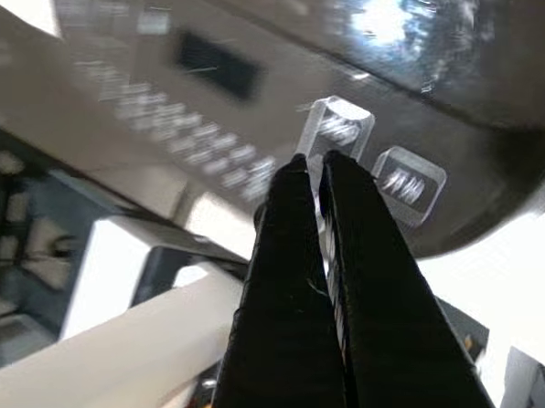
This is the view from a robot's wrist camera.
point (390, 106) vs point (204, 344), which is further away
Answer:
point (204, 344)
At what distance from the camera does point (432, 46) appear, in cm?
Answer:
18.2 centimeters
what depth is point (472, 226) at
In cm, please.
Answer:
19.1 centimeters
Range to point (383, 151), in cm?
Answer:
20.0 centimeters
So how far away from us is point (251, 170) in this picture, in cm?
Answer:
23.4 centimeters
